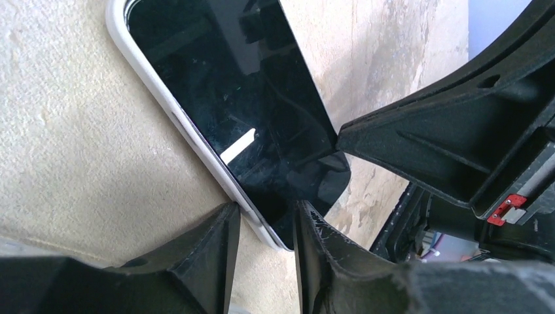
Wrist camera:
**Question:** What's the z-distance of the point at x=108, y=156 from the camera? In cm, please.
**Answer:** Around 10.6 centimetres

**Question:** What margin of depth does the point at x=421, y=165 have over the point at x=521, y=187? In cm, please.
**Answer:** Around 2.8 centimetres

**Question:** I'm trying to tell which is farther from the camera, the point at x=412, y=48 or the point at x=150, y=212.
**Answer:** The point at x=412, y=48

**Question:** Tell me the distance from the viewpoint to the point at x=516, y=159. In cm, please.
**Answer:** Around 12.9 centimetres

